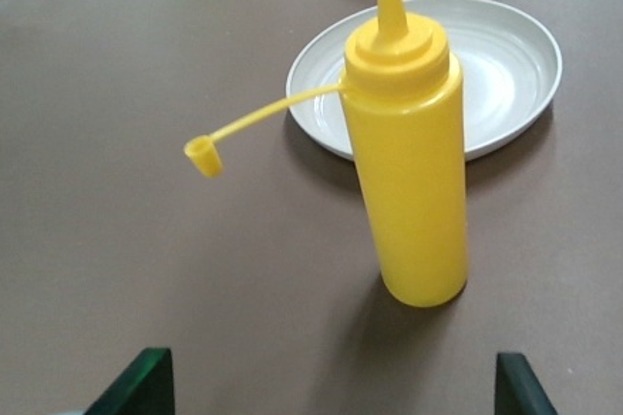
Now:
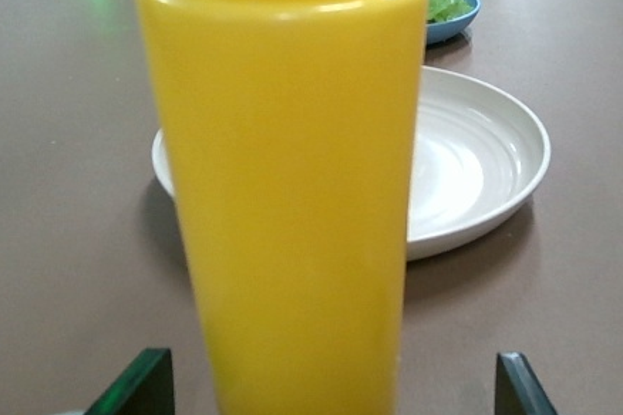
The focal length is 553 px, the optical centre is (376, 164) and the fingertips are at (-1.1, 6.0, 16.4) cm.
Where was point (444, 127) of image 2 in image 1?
[487, 47]
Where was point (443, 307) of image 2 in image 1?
[492, 187]
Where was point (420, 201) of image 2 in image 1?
[476, 105]
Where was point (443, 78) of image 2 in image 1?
[484, 6]
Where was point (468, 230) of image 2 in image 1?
[506, 137]
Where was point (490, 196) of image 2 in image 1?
[520, 105]
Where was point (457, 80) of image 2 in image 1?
[495, 7]
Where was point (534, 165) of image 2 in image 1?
[551, 78]
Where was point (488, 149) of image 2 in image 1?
[520, 64]
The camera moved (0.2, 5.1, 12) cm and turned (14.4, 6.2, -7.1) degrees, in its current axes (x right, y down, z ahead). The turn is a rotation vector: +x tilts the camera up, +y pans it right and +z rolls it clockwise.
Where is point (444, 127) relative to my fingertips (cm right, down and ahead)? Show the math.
In image 1: (487, 47)
Lens distortion: small
With the camera's turn undone = (487, 47) rotated by (-14.4, -6.2, 7.1) degrees = (429, 199)
Parallax in y = 199 - 127 = 72 px
Pixels from centre = 199 - 164 = 35 px
Depth = (focal length * move down - pixels from centre * move ahead) / parallax = (553 * 5.1 - 35 * 12) / 72 = (2820.3 - 420) / 72 = 2400.3 / 72 = 33.3 cm
Right of the camera = (x - centre x) * depth / focal length = (444 - 376) * 33.3 / 553 = 4.1 cm
Down from the camera = (y - centre y) * depth / focal length = (127 - 164) * 33.3 / 553 = -2.2 cm
Offset = (right, down, depth) - fingertips = (4.1, -2.2, 33.3) - (-1.1, 6.0, 16.4) = (5.2, -8.2, 16.9) cm
If I closed now, would that point be between the fingertips? no
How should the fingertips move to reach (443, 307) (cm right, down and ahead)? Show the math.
In image 1: (492, 187)
Lens distortion: small
With the camera's turn undone = (492, 187) rotated by (-14.4, -6.2, 7.1) degrees = (422, 340)
Parallax in y = 340 - 307 = 33 px
Pixels from centre = 340 - 164 = 176 px
Depth = (focal length * move down - pixels from centre * move ahead) / parallax = (553 * 5.1 - 176 * 12) / 33 = (2820.3 - 2112) / 33 = 708.3 / 33 = 21.5 cm
Right of the camera = (x - centre x) * depth / focal length = (443 - 376) * 21.5 / 553 = 2.6 cm
Down from the camera = (y - centre y) * depth / focal length = (307 - 164) * 21.5 / 553 = 5.6 cm
Offset = (right, down, depth) - fingertips = (2.6, 5.6, 21.5) - (-1.1, 6.0, 16.4) = (3.7, -0.4, 5.1) cm
If I closed now, would that point be between the fingertips? no
